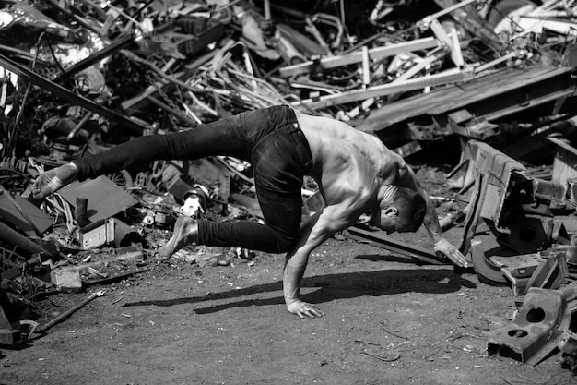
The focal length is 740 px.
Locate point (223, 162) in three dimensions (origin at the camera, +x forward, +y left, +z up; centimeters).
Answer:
(909, 79, 37)

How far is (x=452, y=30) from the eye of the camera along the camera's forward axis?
37.8 ft

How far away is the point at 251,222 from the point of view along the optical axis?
5.80 meters

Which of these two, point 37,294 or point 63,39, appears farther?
point 63,39

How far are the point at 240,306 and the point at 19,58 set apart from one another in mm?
5172

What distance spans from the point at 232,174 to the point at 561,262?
14.1 feet

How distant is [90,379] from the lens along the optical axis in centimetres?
476

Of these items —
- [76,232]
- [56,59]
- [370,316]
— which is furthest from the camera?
[56,59]

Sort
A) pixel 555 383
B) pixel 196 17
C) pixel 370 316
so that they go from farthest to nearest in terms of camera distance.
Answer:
pixel 196 17
pixel 370 316
pixel 555 383

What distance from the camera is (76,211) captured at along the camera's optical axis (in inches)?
298

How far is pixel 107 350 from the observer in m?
5.24

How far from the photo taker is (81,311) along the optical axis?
598cm

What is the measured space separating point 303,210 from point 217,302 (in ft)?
7.64

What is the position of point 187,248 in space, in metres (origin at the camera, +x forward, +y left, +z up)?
(7.65, 1.04, -0.58)

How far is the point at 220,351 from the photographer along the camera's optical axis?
5230mm

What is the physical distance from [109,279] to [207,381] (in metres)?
2.17

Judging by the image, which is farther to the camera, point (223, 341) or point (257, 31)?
point (257, 31)

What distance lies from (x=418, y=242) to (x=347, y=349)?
296 centimetres

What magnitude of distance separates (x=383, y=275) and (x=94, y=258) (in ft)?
9.08

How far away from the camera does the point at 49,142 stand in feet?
29.3

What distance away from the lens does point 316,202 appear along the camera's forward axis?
833 cm

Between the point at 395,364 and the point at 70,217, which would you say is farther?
the point at 70,217

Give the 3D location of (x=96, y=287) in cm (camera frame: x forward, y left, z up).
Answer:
(650, 168, -83)
